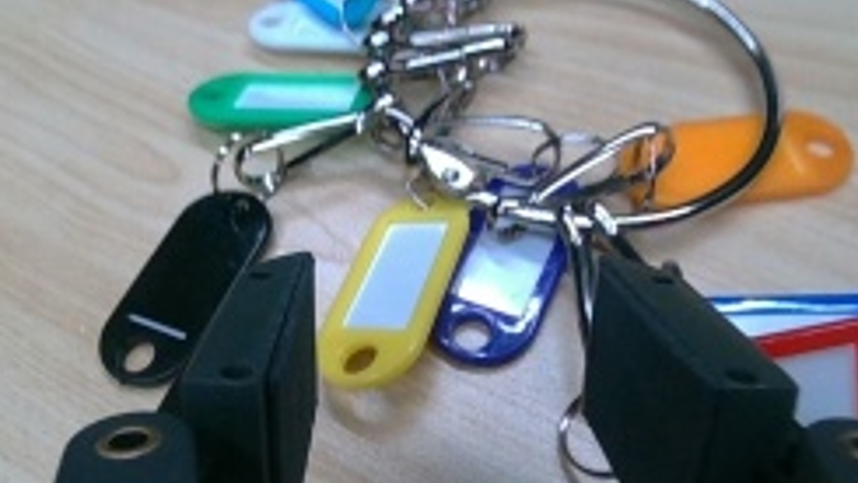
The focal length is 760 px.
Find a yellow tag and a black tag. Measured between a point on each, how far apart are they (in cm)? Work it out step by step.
Yellow tag: pixel (383, 309), depth ≈ 14.0 cm
Black tag: pixel (215, 243), depth ≈ 15.8 cm
Gap across the image ≈ 3.8 cm
Depth gap = 15.8 − 14.0 = 1.8 cm
Straight-line distance = √(gap across the image² + depth gap²) = √(3.8² + 1.8²) = 4.2 cm
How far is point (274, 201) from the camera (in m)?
0.168
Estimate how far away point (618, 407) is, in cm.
9.3
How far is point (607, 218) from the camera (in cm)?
14.2
